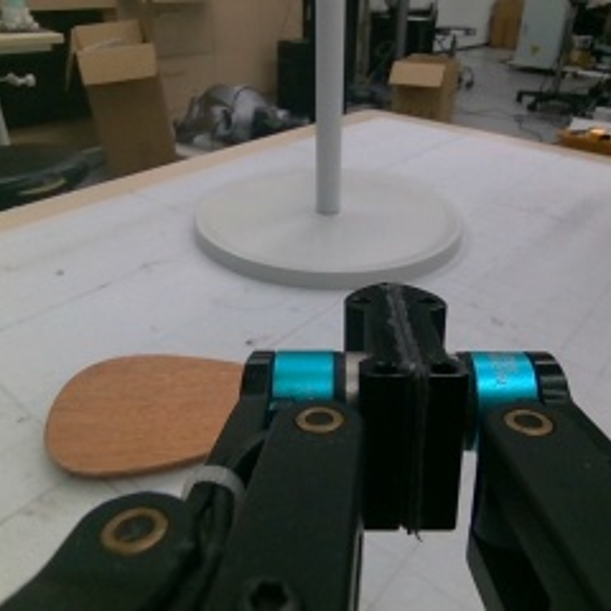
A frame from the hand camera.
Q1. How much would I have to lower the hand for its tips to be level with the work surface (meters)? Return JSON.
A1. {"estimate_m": 0.114}

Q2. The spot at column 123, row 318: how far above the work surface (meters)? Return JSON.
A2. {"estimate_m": 0.000}

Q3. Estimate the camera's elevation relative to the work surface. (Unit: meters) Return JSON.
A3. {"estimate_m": 0.180}

